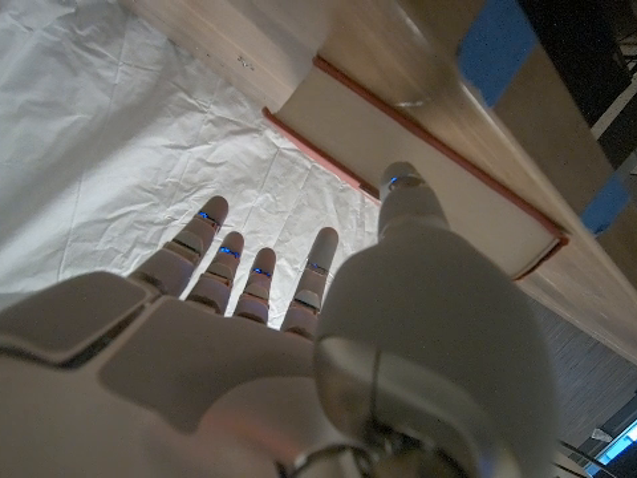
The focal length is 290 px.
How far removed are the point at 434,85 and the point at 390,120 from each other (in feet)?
0.163

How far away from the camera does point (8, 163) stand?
0.617 metres

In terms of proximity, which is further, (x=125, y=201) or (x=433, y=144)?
(x=125, y=201)

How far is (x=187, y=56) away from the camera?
2.177 feet

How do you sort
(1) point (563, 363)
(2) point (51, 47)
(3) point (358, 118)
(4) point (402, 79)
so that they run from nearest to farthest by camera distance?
(4) point (402, 79)
(3) point (358, 118)
(2) point (51, 47)
(1) point (563, 363)

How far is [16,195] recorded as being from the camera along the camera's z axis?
64.1cm

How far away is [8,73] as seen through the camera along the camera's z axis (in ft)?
1.800

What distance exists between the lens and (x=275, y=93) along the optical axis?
37.3 cm

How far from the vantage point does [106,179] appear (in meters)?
0.684

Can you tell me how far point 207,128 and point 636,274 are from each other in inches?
29.65

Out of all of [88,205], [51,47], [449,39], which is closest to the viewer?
[449,39]

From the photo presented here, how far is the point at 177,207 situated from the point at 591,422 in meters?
2.211

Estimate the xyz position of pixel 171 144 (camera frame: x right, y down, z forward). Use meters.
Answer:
(-0.364, -0.216, 0.700)

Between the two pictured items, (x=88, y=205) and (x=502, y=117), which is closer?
(x=502, y=117)

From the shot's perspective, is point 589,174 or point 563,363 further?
point 563,363

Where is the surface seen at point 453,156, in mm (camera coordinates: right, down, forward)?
(67, -39, 157)

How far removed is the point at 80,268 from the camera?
2.441ft

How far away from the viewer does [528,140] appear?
0.114m

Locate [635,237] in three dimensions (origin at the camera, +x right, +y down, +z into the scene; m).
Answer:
(0.159, -0.001, 0.165)

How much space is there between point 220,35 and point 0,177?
745 millimetres

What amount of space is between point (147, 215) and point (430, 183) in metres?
0.787

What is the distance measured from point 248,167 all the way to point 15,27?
51.0 centimetres

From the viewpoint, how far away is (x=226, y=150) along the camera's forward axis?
75.7 cm
